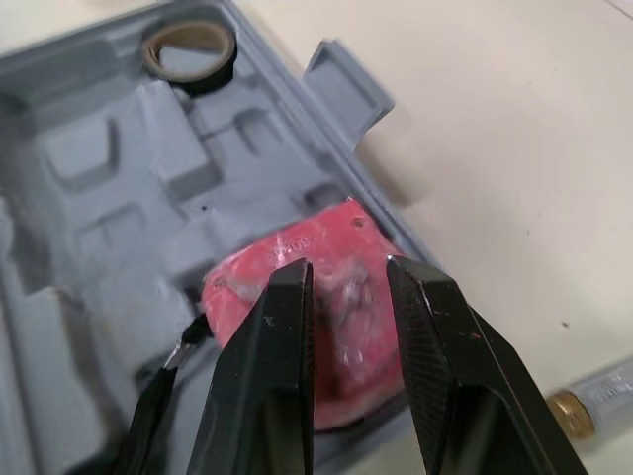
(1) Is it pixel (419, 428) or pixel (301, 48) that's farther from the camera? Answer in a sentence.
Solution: From the camera's viewpoint, the farther of pixel (419, 428) and pixel (301, 48) is pixel (301, 48).
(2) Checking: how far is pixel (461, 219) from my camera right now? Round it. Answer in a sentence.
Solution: Relative to the camera, pixel (461, 219) sits at a depth of 14 centimeters.
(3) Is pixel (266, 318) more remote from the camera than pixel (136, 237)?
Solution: No
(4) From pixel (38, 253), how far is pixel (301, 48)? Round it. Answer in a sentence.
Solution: The straight-line distance between pixel (38, 253) and pixel (301, 48) is 13 centimeters.
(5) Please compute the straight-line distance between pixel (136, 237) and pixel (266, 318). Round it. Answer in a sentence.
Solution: A straight line from pixel (136, 237) to pixel (266, 318) would be 8 centimeters long.
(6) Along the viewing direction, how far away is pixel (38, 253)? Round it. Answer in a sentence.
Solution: Relative to the camera, pixel (38, 253) sits at a depth of 12 centimeters.
